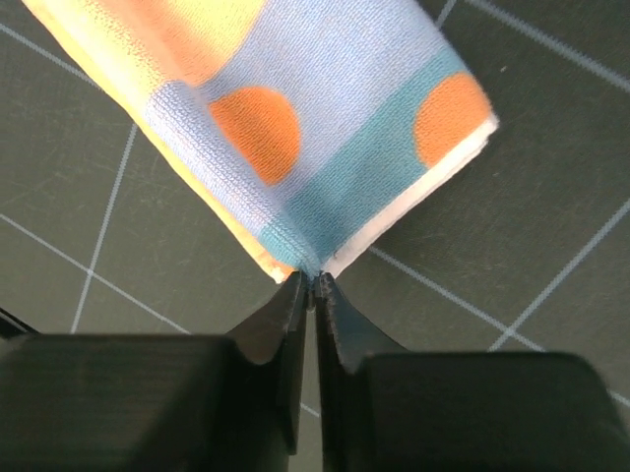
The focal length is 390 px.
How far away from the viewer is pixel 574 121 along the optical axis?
0.495 ft

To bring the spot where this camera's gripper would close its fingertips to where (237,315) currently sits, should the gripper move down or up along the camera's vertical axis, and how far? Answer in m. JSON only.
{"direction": "down", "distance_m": 0.027}

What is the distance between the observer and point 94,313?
0.811 feet

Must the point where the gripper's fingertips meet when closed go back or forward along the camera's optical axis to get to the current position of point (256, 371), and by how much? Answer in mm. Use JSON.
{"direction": "back", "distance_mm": 96}

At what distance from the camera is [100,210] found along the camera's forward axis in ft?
0.723

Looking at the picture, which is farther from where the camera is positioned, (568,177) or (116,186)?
(116,186)

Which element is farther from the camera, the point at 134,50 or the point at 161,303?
the point at 161,303

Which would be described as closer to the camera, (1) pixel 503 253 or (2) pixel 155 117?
(2) pixel 155 117

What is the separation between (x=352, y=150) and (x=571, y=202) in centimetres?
9.5

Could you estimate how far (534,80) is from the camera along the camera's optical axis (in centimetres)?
15.0

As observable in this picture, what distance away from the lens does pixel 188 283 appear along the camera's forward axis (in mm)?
222

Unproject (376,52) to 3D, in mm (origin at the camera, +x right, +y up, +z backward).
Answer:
(23, 69, -144)

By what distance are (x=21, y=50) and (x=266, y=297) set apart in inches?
7.20

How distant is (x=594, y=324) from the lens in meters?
0.174

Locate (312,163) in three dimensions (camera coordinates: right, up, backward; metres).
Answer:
(-0.002, 0.029, -0.158)

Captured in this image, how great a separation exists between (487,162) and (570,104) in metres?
0.036

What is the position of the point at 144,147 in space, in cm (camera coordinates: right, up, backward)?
(-9.0, 4.6, -20.0)

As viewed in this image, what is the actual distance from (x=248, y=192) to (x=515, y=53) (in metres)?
0.117

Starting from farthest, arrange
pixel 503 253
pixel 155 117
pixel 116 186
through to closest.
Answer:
1. pixel 116 186
2. pixel 503 253
3. pixel 155 117

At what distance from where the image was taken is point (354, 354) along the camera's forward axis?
74 mm

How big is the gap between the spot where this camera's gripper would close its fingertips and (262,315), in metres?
0.052

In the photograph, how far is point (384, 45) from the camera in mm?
143

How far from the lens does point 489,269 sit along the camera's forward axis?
177mm

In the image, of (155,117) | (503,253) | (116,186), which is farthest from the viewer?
(116,186)

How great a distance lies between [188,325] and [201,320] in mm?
11

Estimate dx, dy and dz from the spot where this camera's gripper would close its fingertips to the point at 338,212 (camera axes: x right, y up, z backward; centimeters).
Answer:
(1.2, 2.7, -0.9)
